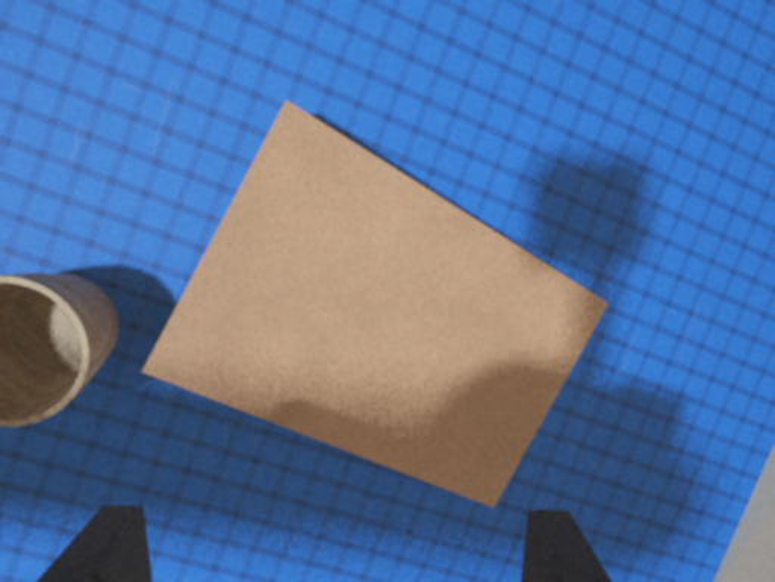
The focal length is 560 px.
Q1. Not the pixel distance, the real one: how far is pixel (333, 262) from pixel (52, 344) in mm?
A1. 113mm

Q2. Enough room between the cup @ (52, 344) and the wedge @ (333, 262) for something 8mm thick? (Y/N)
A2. Y

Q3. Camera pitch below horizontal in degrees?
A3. 78 deg

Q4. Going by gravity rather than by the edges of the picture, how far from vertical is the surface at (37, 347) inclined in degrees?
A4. 90 deg

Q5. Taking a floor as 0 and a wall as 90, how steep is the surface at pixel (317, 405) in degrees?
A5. 10 deg

